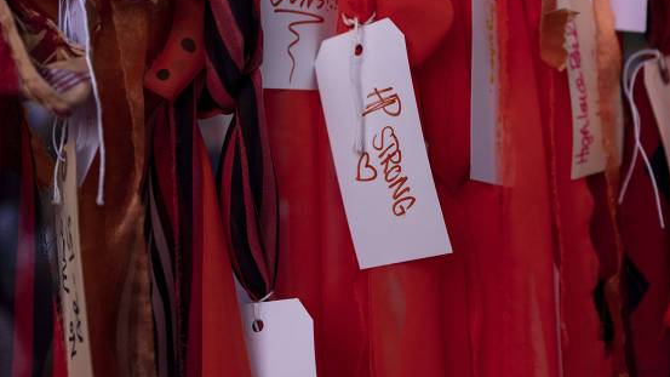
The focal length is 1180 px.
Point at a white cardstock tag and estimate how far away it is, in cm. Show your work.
Pixel: (385, 152)
Edges: (361, 28), (402, 261)
Size in the image = sqrt((402 - 361)^2 + (261 - 28)^2) = 237 px
Real size: about 12.0 cm
Depth = focal length * real size / size in the image = 1180 * 12.0 / 237 = 59.7 cm
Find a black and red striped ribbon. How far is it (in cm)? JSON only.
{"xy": [228, 63], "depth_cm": 58.4}
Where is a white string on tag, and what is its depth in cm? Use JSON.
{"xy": [69, 32], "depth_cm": 57.7}
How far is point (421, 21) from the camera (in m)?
0.61
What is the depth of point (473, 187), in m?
0.64
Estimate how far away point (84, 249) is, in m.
0.57
